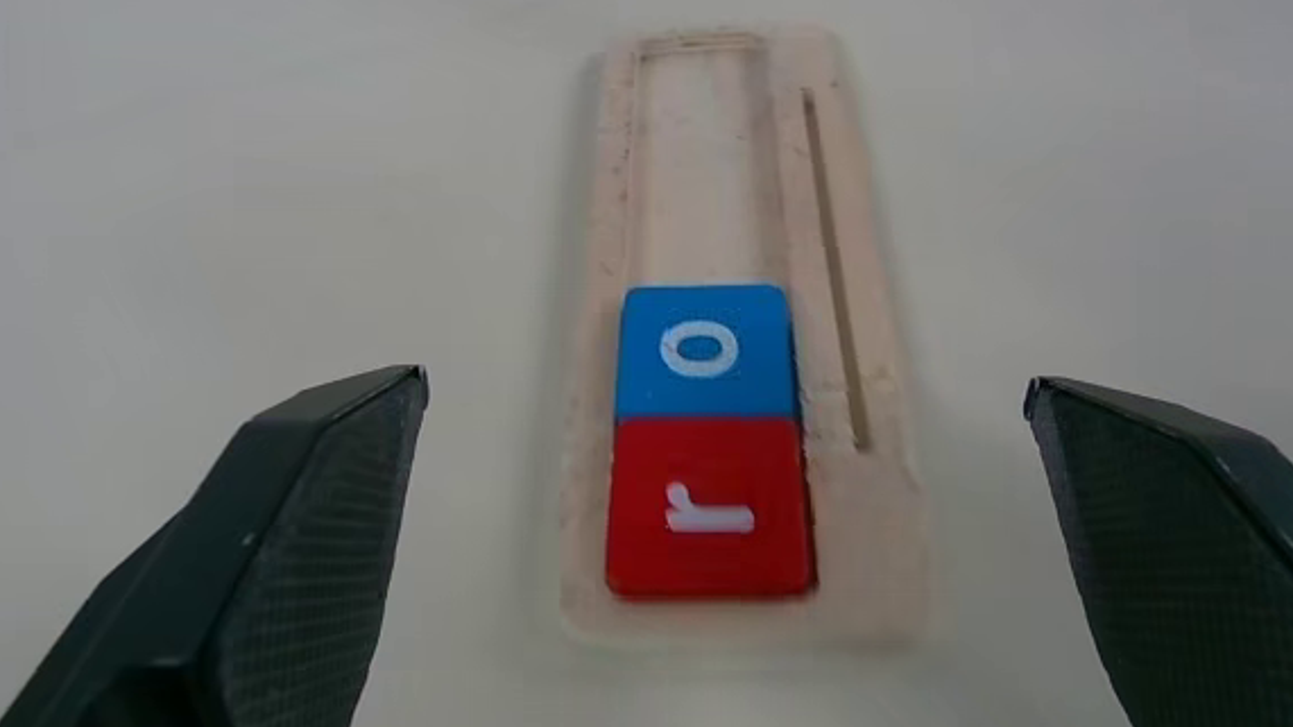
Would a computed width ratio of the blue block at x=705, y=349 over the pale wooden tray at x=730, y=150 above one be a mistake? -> yes
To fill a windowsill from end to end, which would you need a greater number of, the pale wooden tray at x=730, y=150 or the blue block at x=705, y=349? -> the blue block
